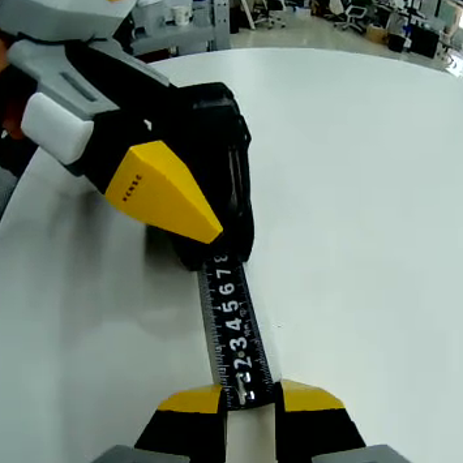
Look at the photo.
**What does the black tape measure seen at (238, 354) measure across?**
0.9 inches

